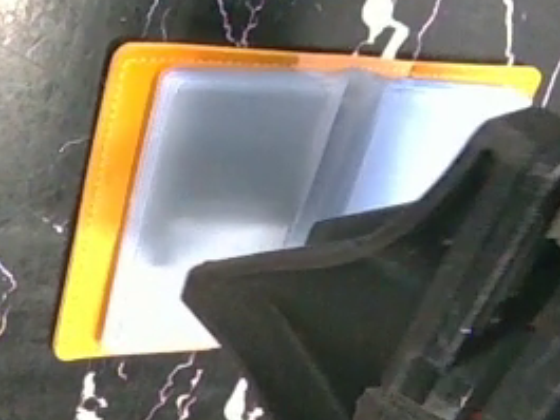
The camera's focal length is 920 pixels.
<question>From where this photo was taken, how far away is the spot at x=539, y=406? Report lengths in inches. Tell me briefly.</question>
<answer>The spot at x=539, y=406 appears at a camera distance of 7.5 in.</answer>
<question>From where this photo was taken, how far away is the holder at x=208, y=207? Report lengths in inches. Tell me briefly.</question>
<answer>The holder at x=208, y=207 appears at a camera distance of 10.9 in.</answer>
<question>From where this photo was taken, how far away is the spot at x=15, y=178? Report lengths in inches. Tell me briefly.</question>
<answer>The spot at x=15, y=178 appears at a camera distance of 9.7 in.</answer>
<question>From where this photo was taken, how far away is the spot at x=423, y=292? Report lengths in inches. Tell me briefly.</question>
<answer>The spot at x=423, y=292 appears at a camera distance of 8.0 in.</answer>
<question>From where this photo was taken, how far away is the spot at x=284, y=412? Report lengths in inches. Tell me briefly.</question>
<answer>The spot at x=284, y=412 appears at a camera distance of 9.1 in.</answer>
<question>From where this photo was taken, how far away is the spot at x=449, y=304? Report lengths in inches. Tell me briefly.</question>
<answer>The spot at x=449, y=304 appears at a camera distance of 7.3 in.</answer>
